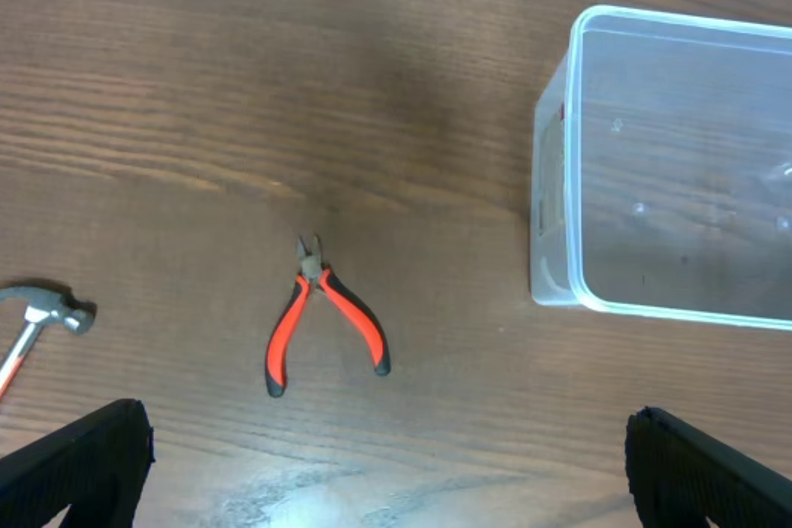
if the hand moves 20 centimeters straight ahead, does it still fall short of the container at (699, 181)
Yes
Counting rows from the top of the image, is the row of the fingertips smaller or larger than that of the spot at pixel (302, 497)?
Smaller
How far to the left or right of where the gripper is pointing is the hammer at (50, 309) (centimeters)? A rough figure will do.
Left by 22 centimeters
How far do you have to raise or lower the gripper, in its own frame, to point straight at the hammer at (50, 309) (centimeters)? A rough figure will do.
Down by 10 centimeters
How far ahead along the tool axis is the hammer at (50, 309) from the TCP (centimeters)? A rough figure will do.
About 20 centimeters
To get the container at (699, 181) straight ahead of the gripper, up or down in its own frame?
Down
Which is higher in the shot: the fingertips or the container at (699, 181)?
The container at (699, 181)
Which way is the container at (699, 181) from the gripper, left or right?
Right
